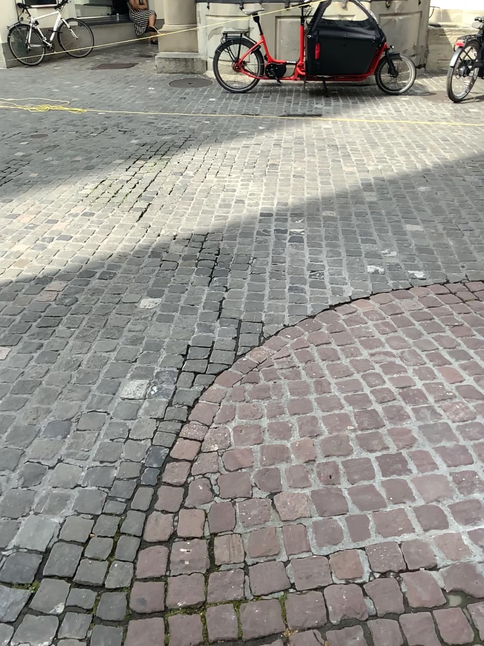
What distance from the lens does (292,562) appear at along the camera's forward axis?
1526 millimetres

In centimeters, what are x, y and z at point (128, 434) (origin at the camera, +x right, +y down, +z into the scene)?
(-42, 44, 199)

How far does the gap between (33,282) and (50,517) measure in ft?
5.41

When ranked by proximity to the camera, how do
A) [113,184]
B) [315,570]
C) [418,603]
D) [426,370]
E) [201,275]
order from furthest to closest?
[113,184], [201,275], [426,370], [315,570], [418,603]

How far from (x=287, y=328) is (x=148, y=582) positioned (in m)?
1.37

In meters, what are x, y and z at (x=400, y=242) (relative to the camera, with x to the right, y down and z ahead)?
(1.01, -0.47, 3.39)

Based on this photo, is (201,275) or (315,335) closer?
(315,335)

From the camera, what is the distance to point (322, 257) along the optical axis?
10.6 ft

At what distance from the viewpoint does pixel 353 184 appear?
4305mm

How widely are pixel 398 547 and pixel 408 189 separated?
128 inches

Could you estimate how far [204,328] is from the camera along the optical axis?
102 inches

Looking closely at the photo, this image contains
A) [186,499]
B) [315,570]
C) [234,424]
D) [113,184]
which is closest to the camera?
[315,570]

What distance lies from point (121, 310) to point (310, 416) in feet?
3.91

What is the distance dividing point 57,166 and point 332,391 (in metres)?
3.69

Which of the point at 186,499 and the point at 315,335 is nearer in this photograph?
the point at 186,499

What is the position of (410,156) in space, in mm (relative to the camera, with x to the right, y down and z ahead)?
(1574, -1476, 4961)

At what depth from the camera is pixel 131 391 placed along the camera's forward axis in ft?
7.21

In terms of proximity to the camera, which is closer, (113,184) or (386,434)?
(386,434)

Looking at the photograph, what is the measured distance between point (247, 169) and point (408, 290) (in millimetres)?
2242

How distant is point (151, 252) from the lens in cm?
330

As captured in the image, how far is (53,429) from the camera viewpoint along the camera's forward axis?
201cm

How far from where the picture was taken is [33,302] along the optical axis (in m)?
2.81

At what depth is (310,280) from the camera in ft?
9.81
